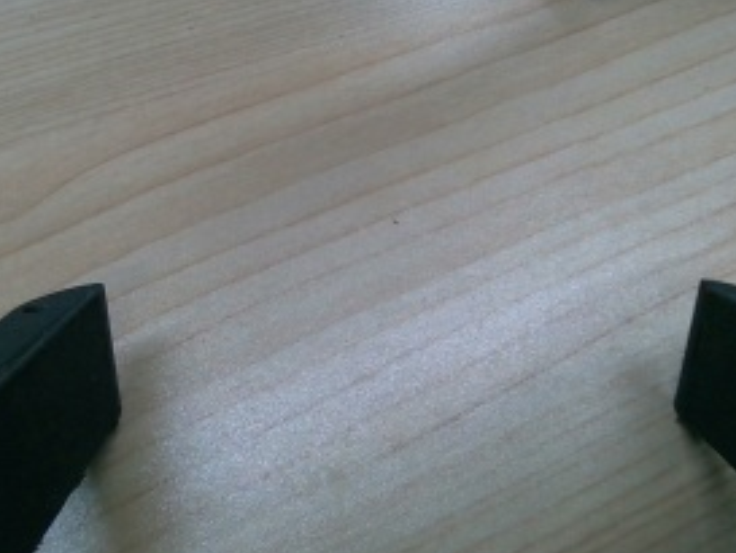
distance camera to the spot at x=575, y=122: 16.4cm
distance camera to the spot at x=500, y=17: 18.1cm
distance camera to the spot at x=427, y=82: 16.8cm
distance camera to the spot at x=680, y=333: 13.8cm
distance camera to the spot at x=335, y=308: 13.6cm
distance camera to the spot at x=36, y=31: 17.0cm
